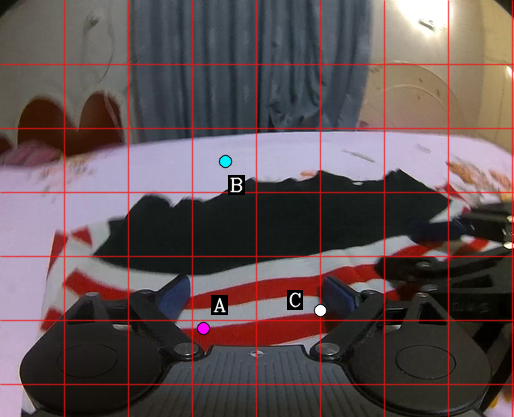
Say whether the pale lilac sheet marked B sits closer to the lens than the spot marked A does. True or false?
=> False
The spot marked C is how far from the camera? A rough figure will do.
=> 136 mm
